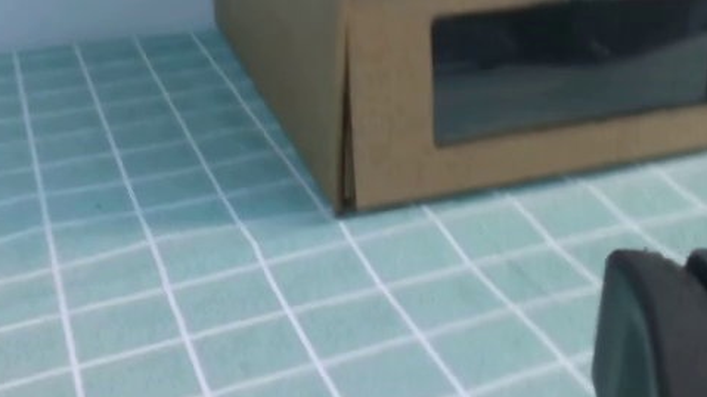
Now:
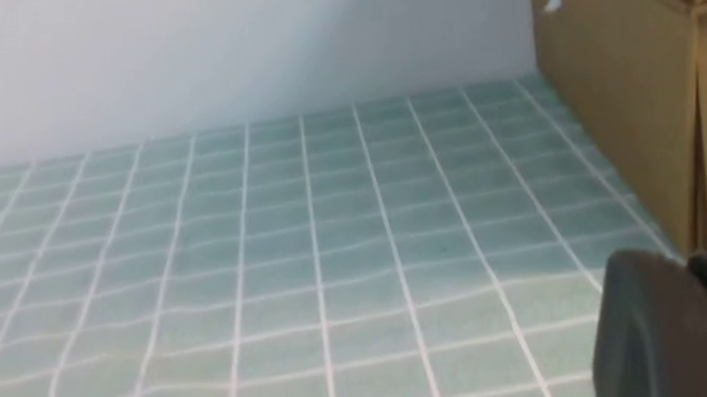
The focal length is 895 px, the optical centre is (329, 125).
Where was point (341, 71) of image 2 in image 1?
[1, 14]
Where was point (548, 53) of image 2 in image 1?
[224, 8]
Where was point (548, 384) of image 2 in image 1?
[193, 338]
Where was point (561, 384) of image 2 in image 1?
[206, 337]
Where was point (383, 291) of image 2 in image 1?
[26, 252]
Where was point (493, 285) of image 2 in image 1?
[147, 241]
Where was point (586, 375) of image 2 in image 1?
[231, 327]
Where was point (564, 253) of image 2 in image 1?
[222, 206]
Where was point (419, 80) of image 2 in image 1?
[91, 28]
